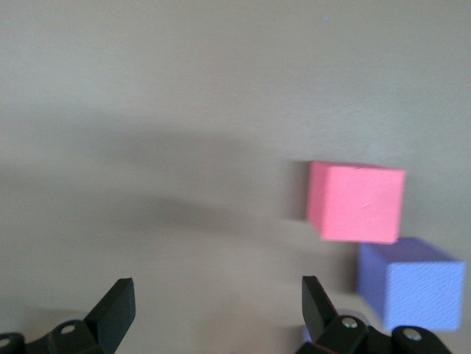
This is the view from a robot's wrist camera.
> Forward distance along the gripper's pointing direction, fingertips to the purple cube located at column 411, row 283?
7.1 centimetres
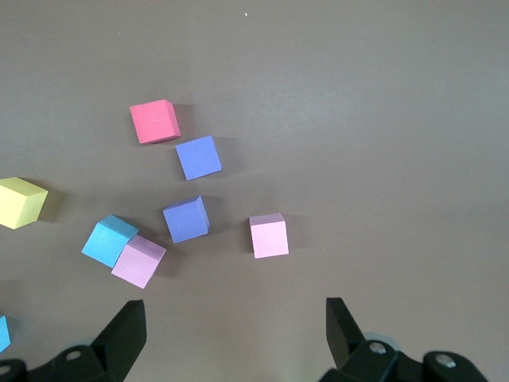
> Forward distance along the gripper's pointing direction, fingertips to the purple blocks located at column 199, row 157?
35.8 centimetres
